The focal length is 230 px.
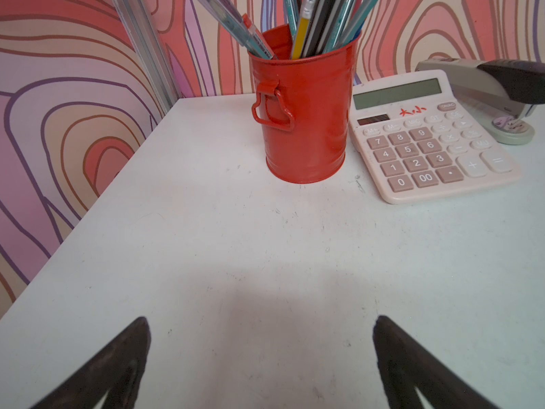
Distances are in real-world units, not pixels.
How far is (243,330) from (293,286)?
1.86 inches

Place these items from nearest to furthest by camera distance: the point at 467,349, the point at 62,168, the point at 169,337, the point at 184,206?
the point at 467,349 < the point at 169,337 < the point at 184,206 < the point at 62,168

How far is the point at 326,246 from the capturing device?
198mm

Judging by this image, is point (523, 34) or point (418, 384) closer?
point (418, 384)

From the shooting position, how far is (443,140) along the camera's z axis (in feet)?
0.756

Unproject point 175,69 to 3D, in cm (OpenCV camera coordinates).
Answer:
(-18.8, -24.3, 42.8)

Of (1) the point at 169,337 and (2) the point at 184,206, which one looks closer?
(1) the point at 169,337

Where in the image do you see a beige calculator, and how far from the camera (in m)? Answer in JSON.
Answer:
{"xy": [428, 141], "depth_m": 0.231}

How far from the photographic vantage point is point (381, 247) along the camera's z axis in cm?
19.2

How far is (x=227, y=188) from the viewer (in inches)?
10.14

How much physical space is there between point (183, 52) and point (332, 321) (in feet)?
1.516

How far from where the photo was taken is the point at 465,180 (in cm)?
20.8

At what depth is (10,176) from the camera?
22.8 centimetres

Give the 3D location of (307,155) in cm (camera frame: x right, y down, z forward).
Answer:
(3.3, -4.4, 22.3)

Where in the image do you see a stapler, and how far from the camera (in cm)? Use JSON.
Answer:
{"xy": [498, 89], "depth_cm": 23.9}

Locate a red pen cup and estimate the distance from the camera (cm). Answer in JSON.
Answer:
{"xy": [304, 117], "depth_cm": 19.3}

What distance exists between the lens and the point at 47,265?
0.724ft

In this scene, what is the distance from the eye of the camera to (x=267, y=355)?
0.504 feet

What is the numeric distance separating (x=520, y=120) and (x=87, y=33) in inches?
21.08

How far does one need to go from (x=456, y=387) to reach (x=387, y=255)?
13.1 cm
